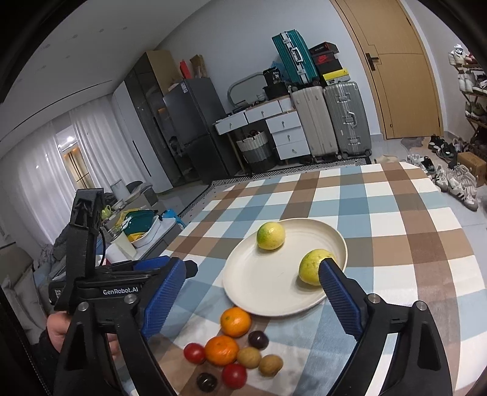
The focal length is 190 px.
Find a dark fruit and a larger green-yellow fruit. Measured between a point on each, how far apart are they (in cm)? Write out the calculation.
Dark fruit: at (257, 338), depth ≈ 18.0 cm
Larger green-yellow fruit: at (271, 234), depth ≈ 31.1 cm
Difference in the image plane ≈ 11.2 cm
Depth difference = 31.1 − 18.0 = 13.1 cm
Total distance = √(difference in the image plane² + depth difference²) = √(11.2² + 13.1²) = 17.2 cm
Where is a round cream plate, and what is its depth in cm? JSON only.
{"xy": [262, 282], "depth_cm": 27.8}
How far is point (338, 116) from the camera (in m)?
1.431
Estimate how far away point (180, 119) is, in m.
2.110
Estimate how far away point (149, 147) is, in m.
2.807
